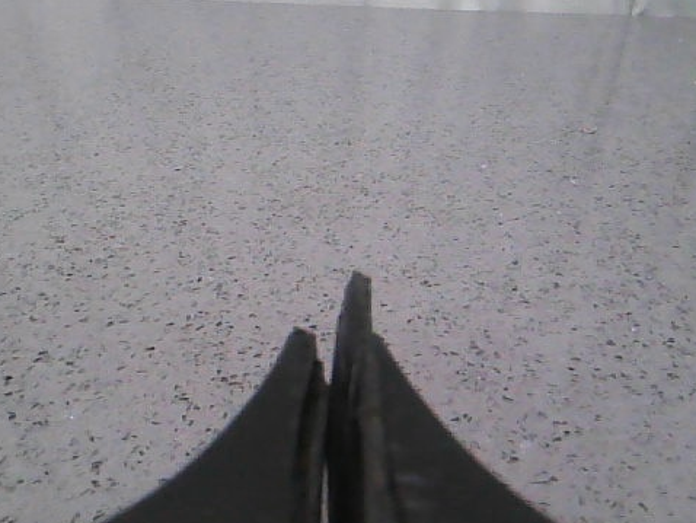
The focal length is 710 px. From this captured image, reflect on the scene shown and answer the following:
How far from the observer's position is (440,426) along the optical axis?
8.4 cm

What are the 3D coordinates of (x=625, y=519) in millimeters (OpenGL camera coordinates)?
(68, -63, -182)

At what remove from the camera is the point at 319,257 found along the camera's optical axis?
28.7 centimetres

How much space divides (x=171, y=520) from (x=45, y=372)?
0.180m

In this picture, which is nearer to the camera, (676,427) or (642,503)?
(642,503)

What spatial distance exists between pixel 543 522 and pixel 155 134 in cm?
37.0

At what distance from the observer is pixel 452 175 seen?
0.356 m

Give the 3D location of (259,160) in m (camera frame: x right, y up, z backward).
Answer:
(-0.046, 0.052, -0.369)

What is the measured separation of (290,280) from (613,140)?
22.7 centimetres

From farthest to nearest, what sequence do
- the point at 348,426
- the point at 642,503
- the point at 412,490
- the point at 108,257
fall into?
the point at 108,257
the point at 642,503
the point at 348,426
the point at 412,490

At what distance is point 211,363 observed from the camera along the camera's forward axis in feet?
0.749

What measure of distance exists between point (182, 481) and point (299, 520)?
1.2 centimetres

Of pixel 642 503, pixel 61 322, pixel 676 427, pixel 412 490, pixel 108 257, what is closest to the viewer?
pixel 412 490

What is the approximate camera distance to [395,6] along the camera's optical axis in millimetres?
713

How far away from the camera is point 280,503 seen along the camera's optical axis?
0.215 feet

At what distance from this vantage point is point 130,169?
0.358 meters

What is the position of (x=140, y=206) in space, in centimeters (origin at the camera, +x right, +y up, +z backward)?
(-9.4, 2.5, -32.3)

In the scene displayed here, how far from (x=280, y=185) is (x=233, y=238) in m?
0.055

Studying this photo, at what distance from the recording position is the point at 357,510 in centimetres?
7.8

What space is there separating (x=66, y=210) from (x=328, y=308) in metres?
0.139

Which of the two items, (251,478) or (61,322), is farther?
(61,322)

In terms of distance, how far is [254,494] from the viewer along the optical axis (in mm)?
67
